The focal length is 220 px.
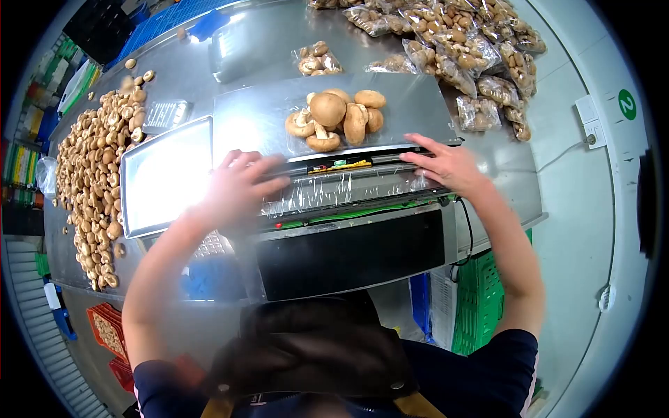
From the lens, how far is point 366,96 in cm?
32.8

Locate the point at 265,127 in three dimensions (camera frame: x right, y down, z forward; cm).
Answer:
(-11.0, -13.8, 35.8)

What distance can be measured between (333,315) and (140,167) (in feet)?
1.902

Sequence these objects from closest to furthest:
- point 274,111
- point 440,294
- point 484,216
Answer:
point 484,216
point 274,111
point 440,294

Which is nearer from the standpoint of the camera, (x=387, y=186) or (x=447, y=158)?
(x=447, y=158)

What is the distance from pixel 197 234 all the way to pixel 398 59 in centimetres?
66.5

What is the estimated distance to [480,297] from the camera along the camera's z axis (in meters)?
0.585

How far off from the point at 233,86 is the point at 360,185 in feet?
1.654

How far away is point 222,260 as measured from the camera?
1.504 feet

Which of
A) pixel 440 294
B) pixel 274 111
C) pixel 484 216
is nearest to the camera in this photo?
pixel 484 216

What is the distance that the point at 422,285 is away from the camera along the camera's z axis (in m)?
1.056

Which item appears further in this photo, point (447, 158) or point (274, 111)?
point (274, 111)

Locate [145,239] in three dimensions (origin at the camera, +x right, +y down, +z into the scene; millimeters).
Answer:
(-486, 94, 414)

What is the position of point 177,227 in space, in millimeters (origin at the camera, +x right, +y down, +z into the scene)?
(-216, 34, 254)

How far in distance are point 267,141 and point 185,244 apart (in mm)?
220

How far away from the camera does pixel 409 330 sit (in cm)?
125.0

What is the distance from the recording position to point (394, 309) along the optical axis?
124.2 centimetres

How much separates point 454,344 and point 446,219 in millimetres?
756

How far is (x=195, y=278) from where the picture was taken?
0.470 m

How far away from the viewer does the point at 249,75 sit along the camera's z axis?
1.780 feet

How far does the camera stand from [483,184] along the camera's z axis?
28.6 cm

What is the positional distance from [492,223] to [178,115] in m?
0.803
